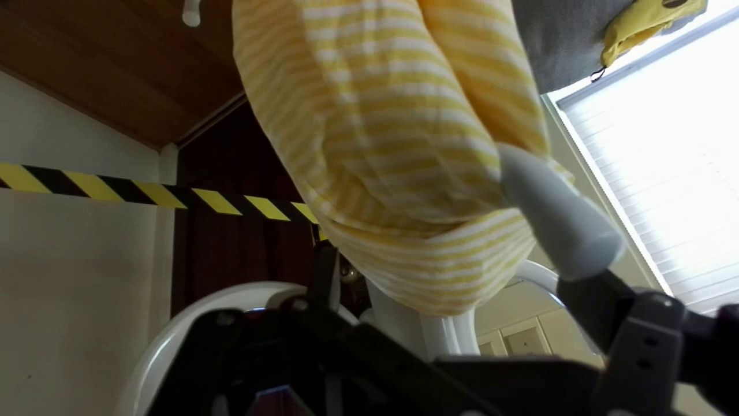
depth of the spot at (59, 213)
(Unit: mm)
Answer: approximately 1374 mm
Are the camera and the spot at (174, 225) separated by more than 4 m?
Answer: nope
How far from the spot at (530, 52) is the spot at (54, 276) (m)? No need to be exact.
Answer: approximately 1.46 m
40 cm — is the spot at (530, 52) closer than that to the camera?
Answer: nope
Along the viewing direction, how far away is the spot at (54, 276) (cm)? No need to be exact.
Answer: approximately 129 cm
